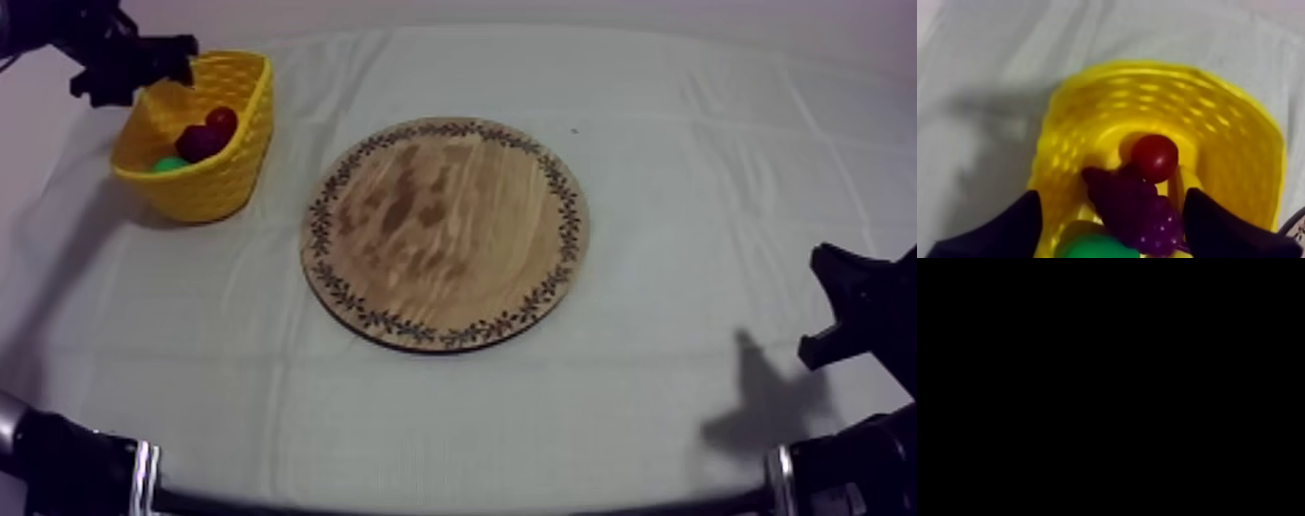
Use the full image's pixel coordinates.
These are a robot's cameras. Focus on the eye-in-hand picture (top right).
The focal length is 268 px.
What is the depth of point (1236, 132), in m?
0.226
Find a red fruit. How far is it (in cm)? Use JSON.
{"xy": [1154, 156], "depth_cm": 26.0}
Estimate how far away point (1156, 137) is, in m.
0.270
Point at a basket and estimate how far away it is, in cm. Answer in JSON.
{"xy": [1219, 123], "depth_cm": 23.8}
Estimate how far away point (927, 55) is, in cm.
31.8
